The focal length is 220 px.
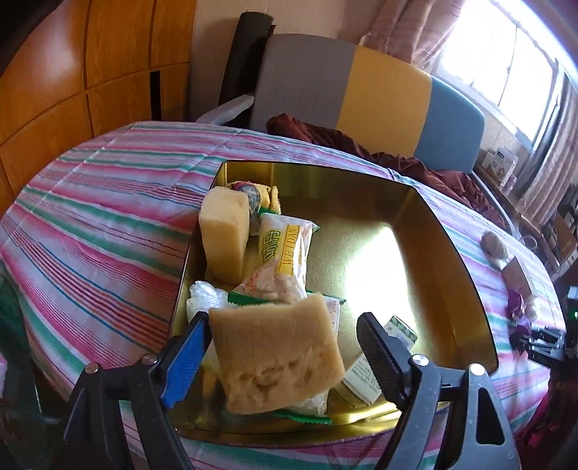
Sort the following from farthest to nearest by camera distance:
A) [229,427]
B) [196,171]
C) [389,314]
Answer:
[196,171] → [389,314] → [229,427]

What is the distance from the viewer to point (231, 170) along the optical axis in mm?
252

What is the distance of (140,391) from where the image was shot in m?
0.05

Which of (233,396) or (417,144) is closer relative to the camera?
(233,396)

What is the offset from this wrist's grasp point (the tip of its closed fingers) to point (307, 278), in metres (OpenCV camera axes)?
(0.023, -0.009, 0.084)

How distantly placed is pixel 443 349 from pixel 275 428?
18.8cm

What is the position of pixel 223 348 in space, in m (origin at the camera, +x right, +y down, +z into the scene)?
(-0.030, 0.048, 0.100)

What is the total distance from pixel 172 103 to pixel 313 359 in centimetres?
127.9

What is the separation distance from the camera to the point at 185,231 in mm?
232

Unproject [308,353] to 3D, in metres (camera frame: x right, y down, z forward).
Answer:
(0.012, 0.052, 0.103)

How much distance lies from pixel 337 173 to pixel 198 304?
0.752 feet

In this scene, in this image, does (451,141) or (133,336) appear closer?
(133,336)

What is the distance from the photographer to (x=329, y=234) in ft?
0.85

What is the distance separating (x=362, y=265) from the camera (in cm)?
23.6

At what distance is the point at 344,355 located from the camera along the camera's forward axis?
0.17 meters

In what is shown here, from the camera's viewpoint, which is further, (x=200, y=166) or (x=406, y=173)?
(x=406, y=173)

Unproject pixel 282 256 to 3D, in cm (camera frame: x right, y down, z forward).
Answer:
(-0.1, 0.4, 16.2)

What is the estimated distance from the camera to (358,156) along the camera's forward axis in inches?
19.02

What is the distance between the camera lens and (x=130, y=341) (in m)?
0.14

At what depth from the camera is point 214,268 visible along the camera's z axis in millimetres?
181

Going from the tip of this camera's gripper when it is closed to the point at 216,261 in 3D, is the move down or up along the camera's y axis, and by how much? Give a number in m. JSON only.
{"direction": "up", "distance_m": 0.026}

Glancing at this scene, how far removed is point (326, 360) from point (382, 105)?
99.4 cm

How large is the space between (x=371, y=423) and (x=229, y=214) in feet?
0.65

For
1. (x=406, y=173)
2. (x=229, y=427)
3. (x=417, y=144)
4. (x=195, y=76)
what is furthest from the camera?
(x=195, y=76)

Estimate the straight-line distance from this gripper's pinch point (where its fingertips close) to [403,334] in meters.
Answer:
0.10

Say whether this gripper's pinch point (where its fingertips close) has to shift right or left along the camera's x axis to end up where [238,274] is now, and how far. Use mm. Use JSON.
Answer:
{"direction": "left", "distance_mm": 38}

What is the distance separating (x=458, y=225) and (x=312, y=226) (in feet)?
1.19
